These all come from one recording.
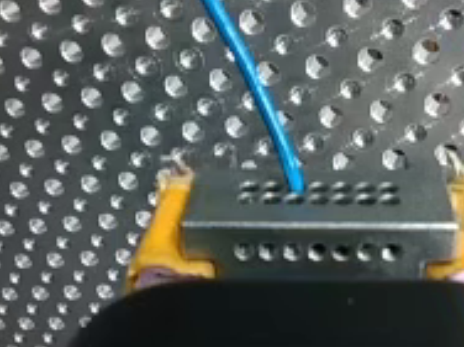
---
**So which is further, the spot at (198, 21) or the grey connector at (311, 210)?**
The spot at (198, 21).

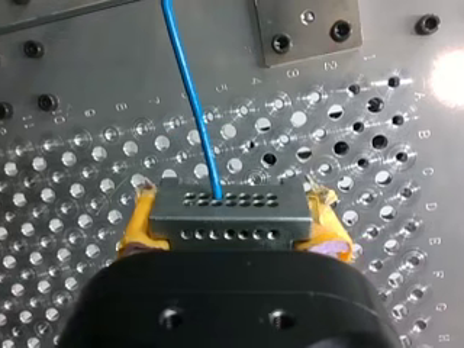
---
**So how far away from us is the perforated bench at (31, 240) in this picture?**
28.2 centimetres.

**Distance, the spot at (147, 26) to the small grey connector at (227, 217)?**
16.5 centimetres.

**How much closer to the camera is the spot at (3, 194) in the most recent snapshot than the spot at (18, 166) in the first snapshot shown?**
7.0 centimetres.

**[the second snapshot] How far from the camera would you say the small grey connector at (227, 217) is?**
11.6 centimetres.

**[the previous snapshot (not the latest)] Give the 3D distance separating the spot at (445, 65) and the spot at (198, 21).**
9.1 centimetres.

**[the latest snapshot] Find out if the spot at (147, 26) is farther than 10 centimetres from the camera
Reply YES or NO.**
YES.

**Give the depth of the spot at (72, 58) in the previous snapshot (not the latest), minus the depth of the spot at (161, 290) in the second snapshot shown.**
22.7 centimetres.

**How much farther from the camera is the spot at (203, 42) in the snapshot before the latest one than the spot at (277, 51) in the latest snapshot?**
4.9 centimetres.

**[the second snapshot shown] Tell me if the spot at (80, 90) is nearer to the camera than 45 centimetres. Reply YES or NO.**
YES.

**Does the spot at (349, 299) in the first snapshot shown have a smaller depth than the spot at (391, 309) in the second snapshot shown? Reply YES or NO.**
YES.

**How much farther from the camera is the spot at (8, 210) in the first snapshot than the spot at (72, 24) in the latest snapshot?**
11.9 centimetres.

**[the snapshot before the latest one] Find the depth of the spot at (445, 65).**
24.4 centimetres.

